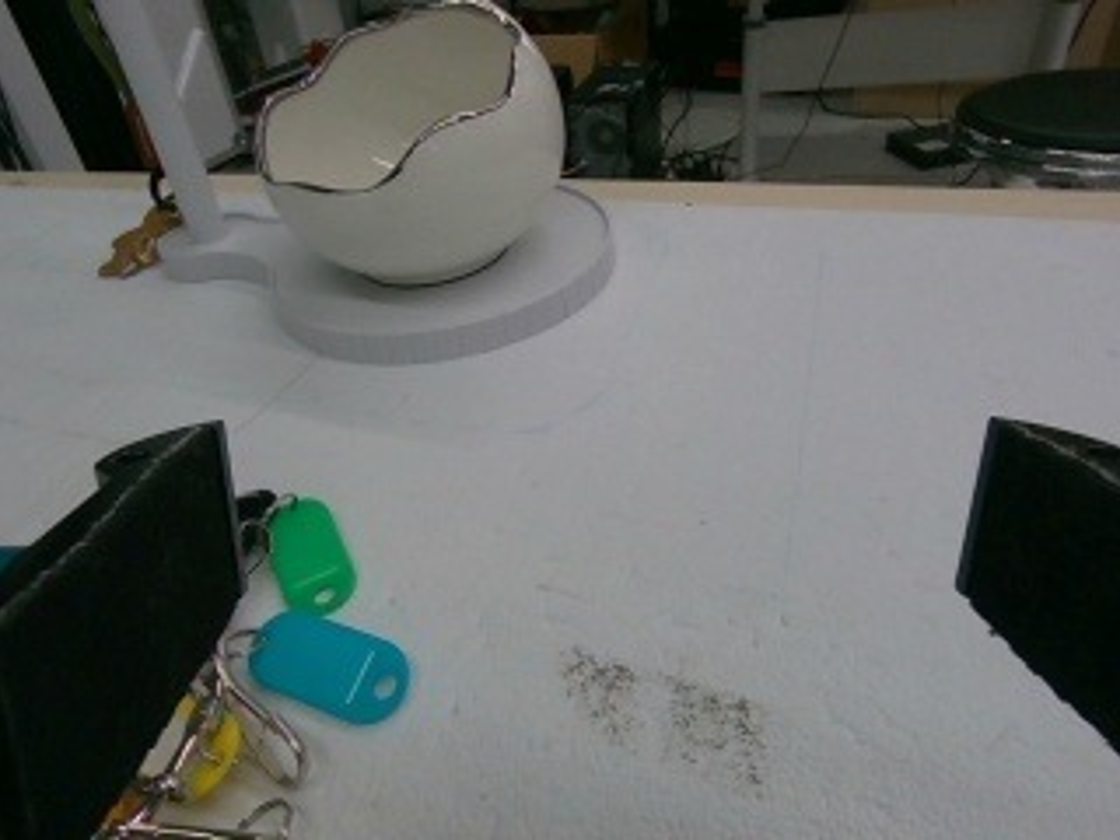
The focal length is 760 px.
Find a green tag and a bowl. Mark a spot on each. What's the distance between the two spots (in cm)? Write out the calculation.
Green tag: at (309, 551), depth ≈ 23.0 cm
Bowl: at (390, 211), depth ≈ 29.1 cm
Difference across the image ≈ 12.0 cm
Depth difference = 29.1 - 23.0 = 6.1 cm
Distance = √(difference across the image² + depth difference²) = √(12.0² + 6.1²) = 13.5 cm
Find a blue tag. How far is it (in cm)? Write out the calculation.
Position in the image: (320, 659)
Edges: (315, 704), (346, 626)
Apparent size = √((346 - 315)² + (704 - 626)²) = 84 px
True size ≈ 2.0 cm
Distance = focal length · true size / apparent size = 760 · 2.0 / 84 = 18.1 cm
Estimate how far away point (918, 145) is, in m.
1.939
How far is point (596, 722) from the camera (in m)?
0.182
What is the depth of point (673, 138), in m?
2.086
